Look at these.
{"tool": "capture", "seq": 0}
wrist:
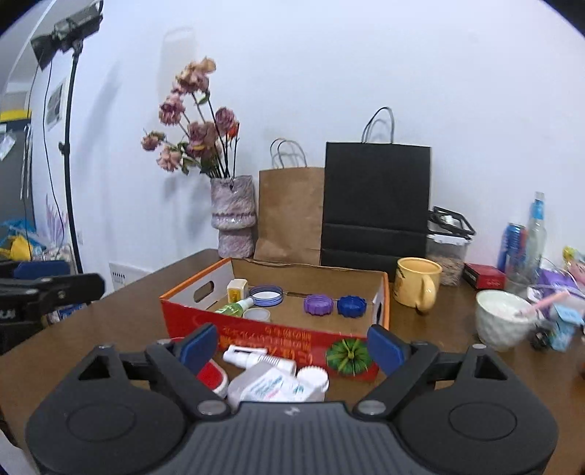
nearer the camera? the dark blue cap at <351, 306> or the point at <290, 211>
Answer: The dark blue cap at <351, 306>.
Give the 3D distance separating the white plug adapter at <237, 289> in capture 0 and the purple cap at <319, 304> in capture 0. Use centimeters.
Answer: 15.6 cm.
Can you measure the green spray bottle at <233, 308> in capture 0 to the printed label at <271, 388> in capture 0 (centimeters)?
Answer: 21.8 cm.
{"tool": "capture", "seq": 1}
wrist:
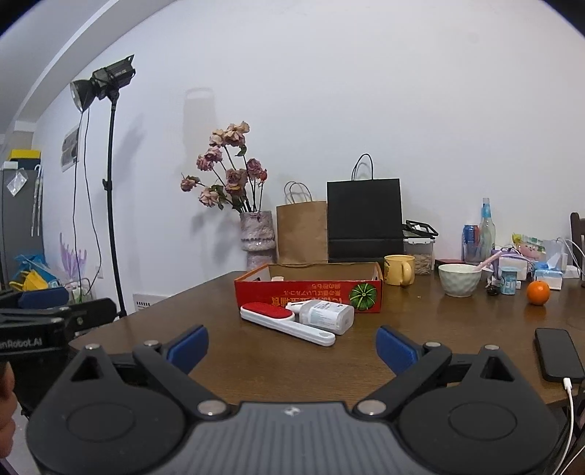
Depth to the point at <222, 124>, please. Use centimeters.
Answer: 110.3 cm.
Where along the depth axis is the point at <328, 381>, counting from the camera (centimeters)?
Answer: 32.4 cm.
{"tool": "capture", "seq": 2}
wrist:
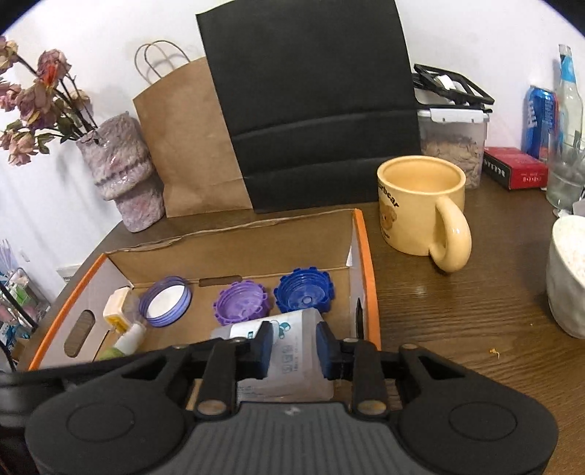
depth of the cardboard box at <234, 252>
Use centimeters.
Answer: 28.4 cm.
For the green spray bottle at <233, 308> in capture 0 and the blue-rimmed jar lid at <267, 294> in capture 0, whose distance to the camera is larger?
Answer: The blue-rimmed jar lid.
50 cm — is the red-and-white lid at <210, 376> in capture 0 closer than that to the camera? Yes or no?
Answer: Yes.
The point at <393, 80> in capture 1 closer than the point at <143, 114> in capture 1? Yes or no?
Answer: Yes.
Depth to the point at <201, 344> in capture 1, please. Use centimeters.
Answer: 11.6 cm.
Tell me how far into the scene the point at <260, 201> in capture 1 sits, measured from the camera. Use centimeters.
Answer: 110.5 cm.
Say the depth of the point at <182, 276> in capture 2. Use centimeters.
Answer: 32.1 cm.
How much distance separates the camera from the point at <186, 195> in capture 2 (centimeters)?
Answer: 47.0 cm.
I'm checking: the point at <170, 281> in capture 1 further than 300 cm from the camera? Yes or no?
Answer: No.
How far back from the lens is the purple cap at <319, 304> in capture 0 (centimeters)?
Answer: 48.4 cm.
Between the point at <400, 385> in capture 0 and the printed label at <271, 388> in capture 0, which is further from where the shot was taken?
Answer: The printed label at <271, 388> in capture 0.
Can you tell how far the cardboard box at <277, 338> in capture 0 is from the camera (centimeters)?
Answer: 33.5 cm.
